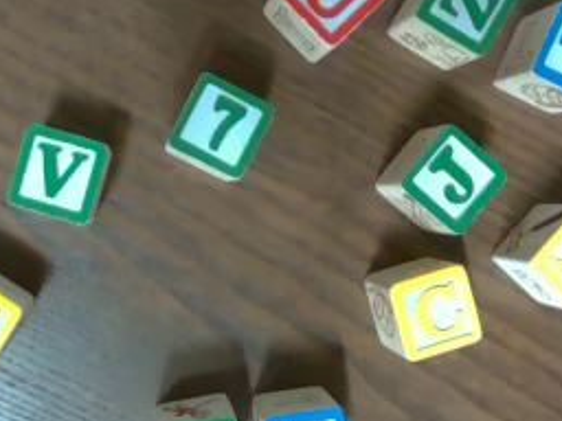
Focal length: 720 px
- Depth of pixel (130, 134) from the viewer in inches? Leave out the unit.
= 11.1
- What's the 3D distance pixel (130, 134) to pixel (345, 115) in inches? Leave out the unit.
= 3.4
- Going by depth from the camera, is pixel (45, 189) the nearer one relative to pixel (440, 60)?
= yes
